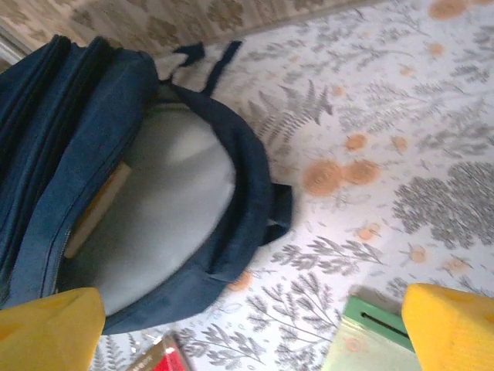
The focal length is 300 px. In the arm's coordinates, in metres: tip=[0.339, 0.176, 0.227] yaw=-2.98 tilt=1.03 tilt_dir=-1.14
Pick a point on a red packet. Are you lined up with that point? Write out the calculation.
Red packet: at (164, 357)
Where the gripper would land if it went straight down: (347, 336)
Gap right in the picture ≈ -0.188 m
Gap up in the picture ≈ -0.012 m
Picture right, in the arm's axes = (cos(yaw), sin(yaw)) = (cos(-2.98), sin(-2.98)) = (-0.987, -0.161)
Picture up, in the arm's axes = (-sin(yaw), cos(yaw)) = (0.161, -0.987)
Move = gap right × picture right + gap up × picture up = -0.188 × (-0.987, -0.161) + (-0.012) × (0.161, -0.987) = (0.184, 0.042) m
New position = tip + move = (0.339, 0.176) + (0.184, 0.042) = (0.523, 0.218) m
Length of the move = √(0.184² + 0.042²) = 0.189 m
Lined up (within 0.02 m)? 0.189 ≥ 0.02, so no
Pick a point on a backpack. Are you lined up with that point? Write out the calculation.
Backpack: at (197, 204)
Where the gripper would land if it went straight down: (347, 336)
Gap right in the picture ≈ -0.109 m
Gap up in the picture ≈ 0.115 m
Picture right, in the arm's axes = (cos(yaw), sin(yaw)) = (cos(-2.98), sin(-2.98)) = (-0.987, -0.161)
Picture up, in the arm's axes = (-sin(yaw), cos(yaw)) = (0.161, -0.987)
Move = gap right × picture right + gap up × picture up = -0.109 × (-0.987, -0.161) + 0.115 × (0.161, -0.987) = (0.126, -0.096) m
New position = tip + move = (0.339, 0.176) + (0.126, -0.096) = (0.465, 0.080) m
Length of the move = √(0.126² + (-0.096)²) = 0.158 m
Lined up (within 0.02 m)? 0.158 ≥ 0.02, so no
